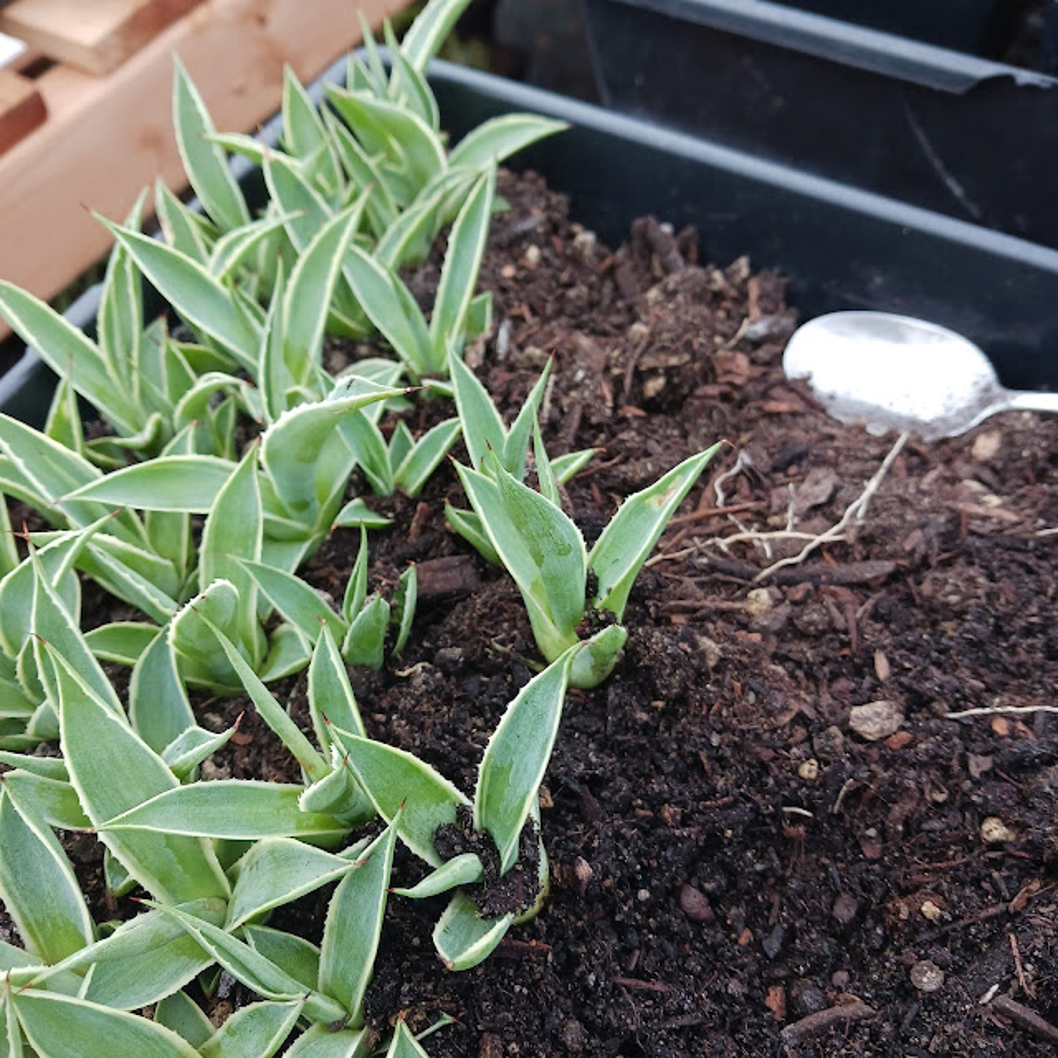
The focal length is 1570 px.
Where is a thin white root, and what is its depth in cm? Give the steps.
Location: (845, 518)
Edge pixels: (754, 582), (908, 435)
Size in the image = √((908 − 754)² + (582 − 435)²) = 213 px
Actual size ≈ 5.4 cm
Depth = focal length × actual size ÷ size in the image = 1570 × 5.4 ÷ 213 = 39.8 cm
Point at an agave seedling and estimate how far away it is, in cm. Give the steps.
Location: (488, 810)
Edge pixels: (438, 953), (571, 648)
Size in the image = √((571 − 438)² + (953 − 648)²) = 333 px
Actual size ≈ 6.5 cm
Depth = focal length × actual size ÷ size in the image = 1570 × 6.5 ÷ 333 = 30.6 cm
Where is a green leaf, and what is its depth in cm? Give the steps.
Location: (136, 786)
Edge pixels: (50, 650), (192, 898)
Size in the image = √((192 − 50)² + (898 − 650)²) = 286 px
Actual size ≈ 5.6 cm
Depth = focal length × actual size ÷ size in the image = 1570 × 5.6 ÷ 286 = 30.7 cm
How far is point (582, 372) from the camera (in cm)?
42.8
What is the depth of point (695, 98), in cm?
53.5
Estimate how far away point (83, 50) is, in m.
0.459
